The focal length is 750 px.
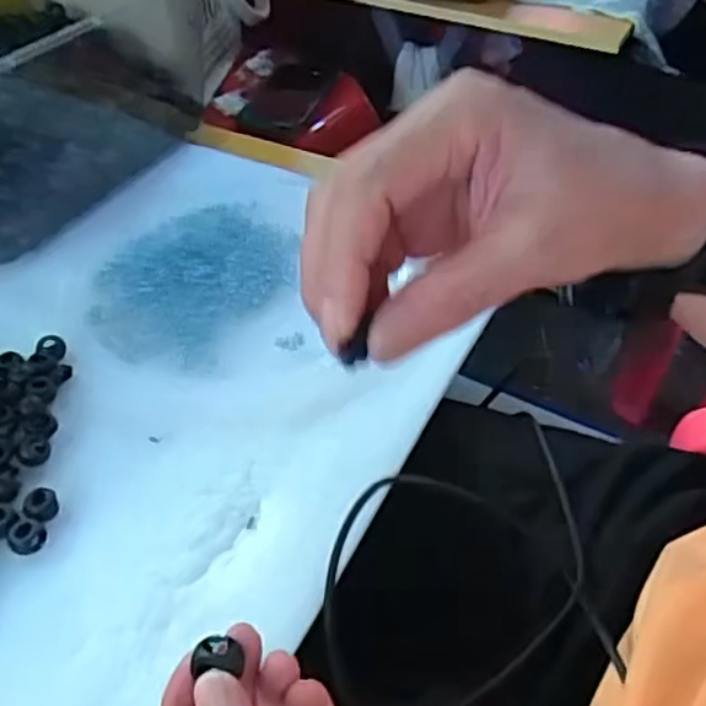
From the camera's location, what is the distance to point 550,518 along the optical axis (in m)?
0.47

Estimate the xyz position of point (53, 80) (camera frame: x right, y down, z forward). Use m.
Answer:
(-0.266, -0.244, 0.676)

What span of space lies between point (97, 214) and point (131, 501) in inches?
11.53

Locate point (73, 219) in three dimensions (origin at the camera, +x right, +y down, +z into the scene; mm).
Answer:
(-230, -111, 628)

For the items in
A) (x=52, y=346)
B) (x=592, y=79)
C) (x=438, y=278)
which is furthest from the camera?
(x=592, y=79)

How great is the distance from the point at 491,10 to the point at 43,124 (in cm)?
50.3

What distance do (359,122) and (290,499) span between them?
56.8 cm

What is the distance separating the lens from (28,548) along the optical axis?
41.4cm

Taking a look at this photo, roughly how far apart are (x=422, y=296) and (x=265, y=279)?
0.36m

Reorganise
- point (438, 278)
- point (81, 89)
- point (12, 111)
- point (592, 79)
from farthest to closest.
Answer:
point (592, 79), point (81, 89), point (12, 111), point (438, 278)

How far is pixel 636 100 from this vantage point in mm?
875

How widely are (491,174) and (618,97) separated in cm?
74.7

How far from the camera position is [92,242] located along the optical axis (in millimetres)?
604

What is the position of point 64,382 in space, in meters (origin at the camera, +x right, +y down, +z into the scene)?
(-0.188, 0.019, 0.504)

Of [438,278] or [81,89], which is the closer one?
[438,278]

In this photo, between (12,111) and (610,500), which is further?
(12,111)

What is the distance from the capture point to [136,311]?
545mm

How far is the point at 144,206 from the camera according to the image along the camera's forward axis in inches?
24.90

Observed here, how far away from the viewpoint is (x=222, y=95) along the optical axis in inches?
34.44

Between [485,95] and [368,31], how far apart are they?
937 mm

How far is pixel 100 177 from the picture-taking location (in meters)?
0.63

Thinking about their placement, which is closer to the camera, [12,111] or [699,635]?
[699,635]

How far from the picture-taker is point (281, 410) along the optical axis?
18.84 inches
